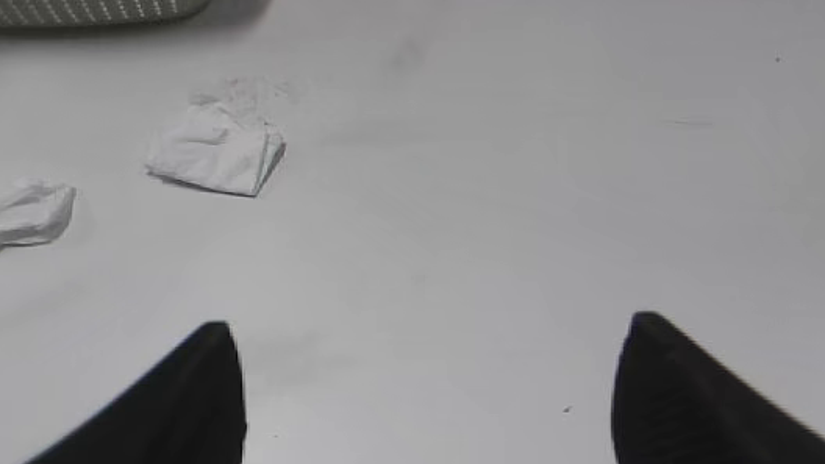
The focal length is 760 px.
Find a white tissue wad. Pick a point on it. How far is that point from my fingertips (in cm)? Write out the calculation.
Where the fingertips would meet: at (433, 382), depth: about 12.1 cm
White tissue wad: at (213, 152), depth: about 42.3 cm
Ahead = object depth - fingertip depth = 42.3 - 12.1 = 30.2 cm
Right of the fingertips: about -12.4 cm
Down from the fingertips: about -6.4 cm
Distance = sqrt(ahead^2 + right^2 + down^2) = sqrt(30.2^2 + (-12.4)^2 + (-6.4)^2) = 33.3 cm
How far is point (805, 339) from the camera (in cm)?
36.1
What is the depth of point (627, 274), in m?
0.384
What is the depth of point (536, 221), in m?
0.405
